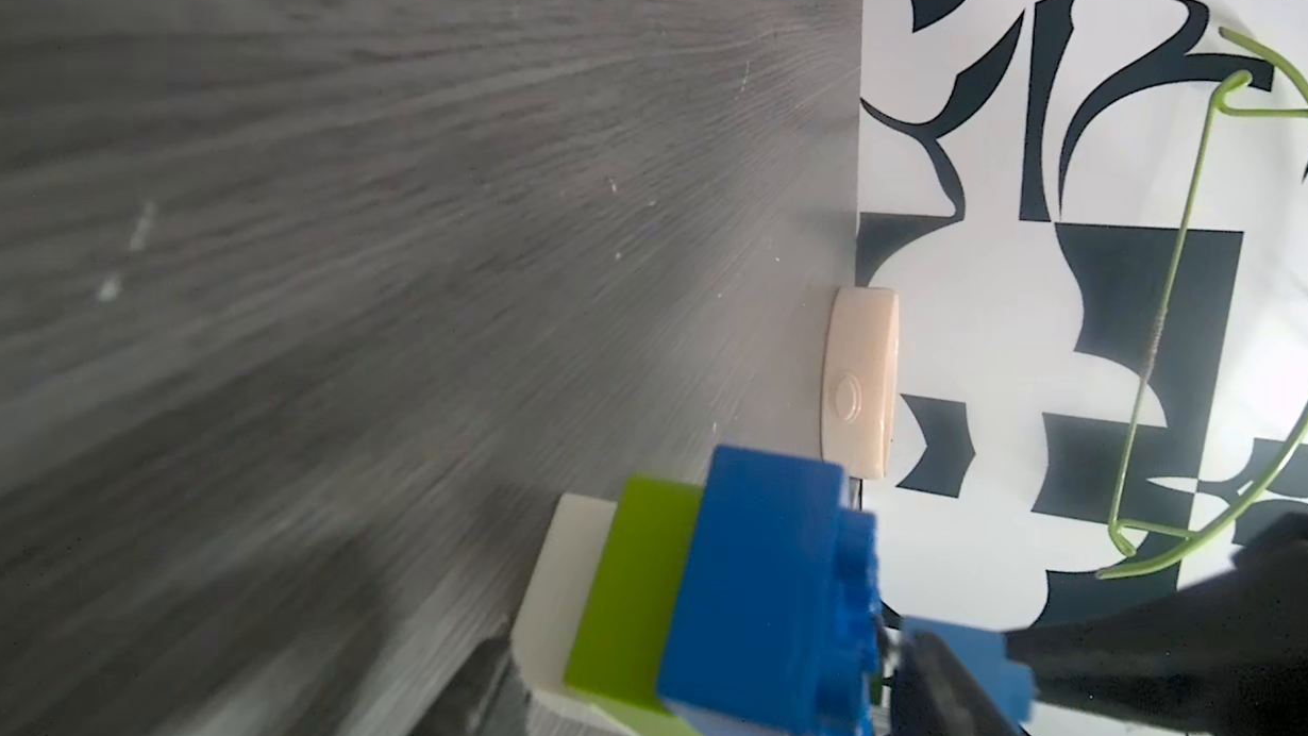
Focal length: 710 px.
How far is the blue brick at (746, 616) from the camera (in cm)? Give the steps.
Real span ≈ 2.7 cm
Edge pixels: (676, 605), (874, 637)
Span in the image = √((874 − 676)² + (637 − 605)²) = 201 px
Distance from the camera = focal length × real span ÷ span in the image = 710 × 2.7 ÷ 201 = 9.5 cm
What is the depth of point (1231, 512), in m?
0.553
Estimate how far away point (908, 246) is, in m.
0.637
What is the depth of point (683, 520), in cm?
11.5
